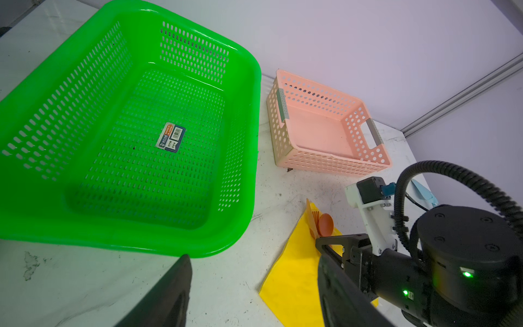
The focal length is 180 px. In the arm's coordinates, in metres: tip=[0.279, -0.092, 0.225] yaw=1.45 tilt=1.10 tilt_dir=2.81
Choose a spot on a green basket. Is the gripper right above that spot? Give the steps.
Green basket: pixel (142, 69)
Spot straight below the gripper: (195, 284)
Offset right in the image ≈ -0.167 m
Offset up in the image ≈ 0.341 m
Image right, in the arm's axes = (cos(yaw), sin(yaw)) = (cos(1.45), sin(1.45)) = (0.121, 0.993)
Image up, in the arm's axes = (-sin(yaw), cos(yaw)) = (-0.993, 0.121)
Move = offset right × image right + offset up × image up = -0.167 × (0.121, 0.993) + 0.341 × (-0.993, 0.121) = (-0.359, -0.125) m
New position = tip + move = (0.279, -0.092) + (-0.359, -0.125) = (-0.080, -0.217) m
Distance to move = √((-0.359)² + (-0.125)²) = 0.380 m
Lined up (within 0.02 m)? 0.380 ≥ 0.02, so no
